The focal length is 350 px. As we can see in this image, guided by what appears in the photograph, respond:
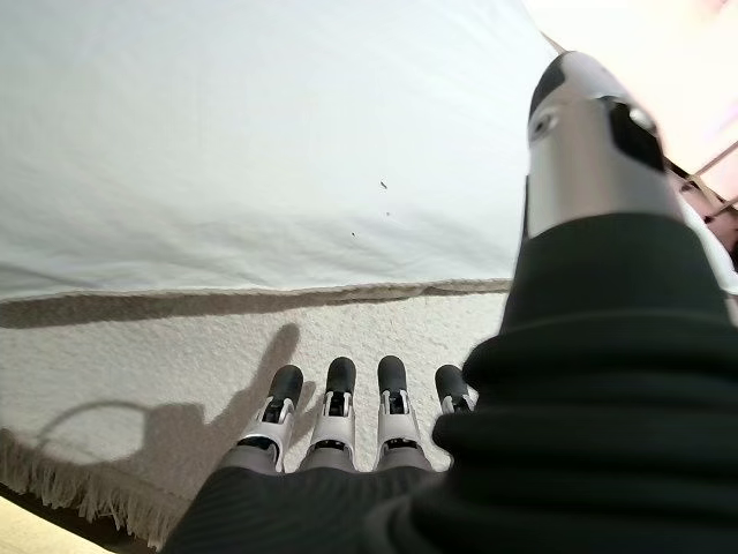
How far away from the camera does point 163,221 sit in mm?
205

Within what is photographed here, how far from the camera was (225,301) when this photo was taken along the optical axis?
263 mm

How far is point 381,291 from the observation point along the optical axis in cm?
25.5
